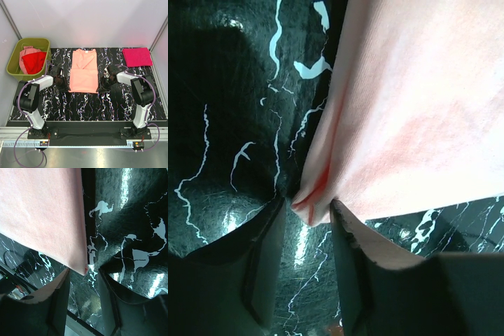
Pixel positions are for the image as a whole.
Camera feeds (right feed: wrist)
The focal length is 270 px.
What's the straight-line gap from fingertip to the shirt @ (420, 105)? The gap is 7.8 centimetres.
